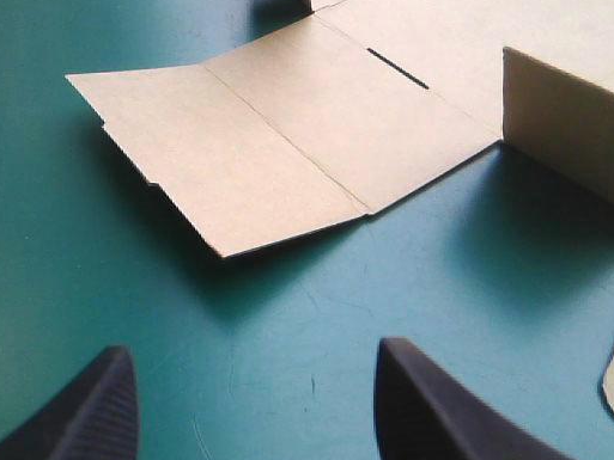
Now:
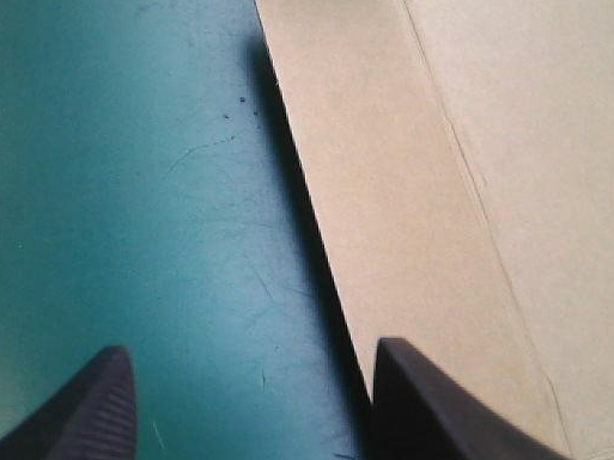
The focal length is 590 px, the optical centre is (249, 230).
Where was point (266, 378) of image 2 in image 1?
[316, 383]
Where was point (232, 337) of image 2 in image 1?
[279, 345]
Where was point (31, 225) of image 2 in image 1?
[91, 252]
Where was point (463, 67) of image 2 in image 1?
[487, 127]
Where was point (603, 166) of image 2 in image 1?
out of view
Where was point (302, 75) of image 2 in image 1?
[338, 137]
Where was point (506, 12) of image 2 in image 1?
hidden
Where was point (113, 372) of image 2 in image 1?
on the gripper
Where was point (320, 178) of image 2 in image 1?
[361, 210]
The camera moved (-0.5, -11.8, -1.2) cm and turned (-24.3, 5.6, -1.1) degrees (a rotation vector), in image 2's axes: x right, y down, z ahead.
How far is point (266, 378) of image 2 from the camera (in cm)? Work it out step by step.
Same point in image 1: (316, 383)
Lens distortion: small
Corrected for the turn = (316, 383) rotated by (24.3, -5.6, 1.1) degrees = (256, 129)
Parallax in y = 129 - 378 = -249 px
Pixels from centre = 129 - 230 = -101 px
Depth = (focal length × move down - pixels from centre × move ahead) / parallax = (590 × (-11.8) - (-101) × (-1.2)) / (-249) = (-6962 - 121.2) / (-249) = -7083.2 / (-249) = 28.4 cm
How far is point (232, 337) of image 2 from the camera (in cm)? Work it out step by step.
Same point in image 1: (279, 345)
Lens distortion: small
Corrected for the turn = (279, 345) rotated by (24.3, -5.6, 1.1) degrees = (221, 91)
Parallax in y = 91 - 337 = -246 px
Pixels from centre = 91 - 230 = -139 px
Depth = (focal length × move down - pixels from centre × move ahead) / parallax = (590 × (-11.8) - (-139) × (-1.2)) / (-246) = (-6962 - 166.8) / (-246) = -7128.8 / (-246) = 29.0 cm
